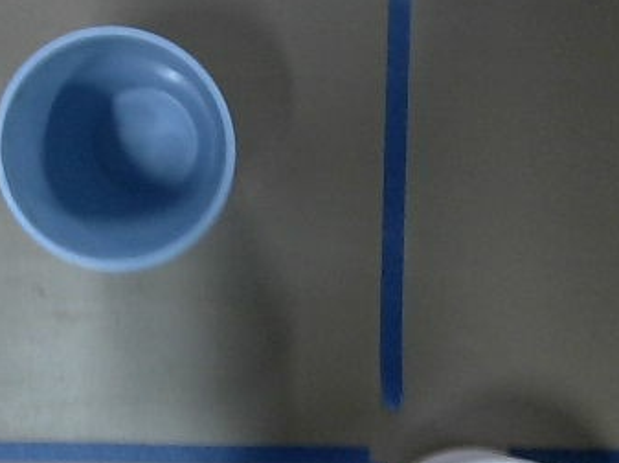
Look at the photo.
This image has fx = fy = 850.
In camera coordinates, the spot at pixel column 94, row 259 has a depth of twenty-eight centimetres.
In camera coordinates, the spot at pixel column 74, row 46 has a depth of twenty-seven centimetres.
In camera coordinates, the spot at pixel column 390, row 221 has a depth of thirty-nine centimetres.
In camera coordinates, the spot at pixel column 158, row 293 has a depth of thirty-eight centimetres.
In camera coordinates, the spot at pixel column 353, row 138 has a depth of thirty-eight centimetres.
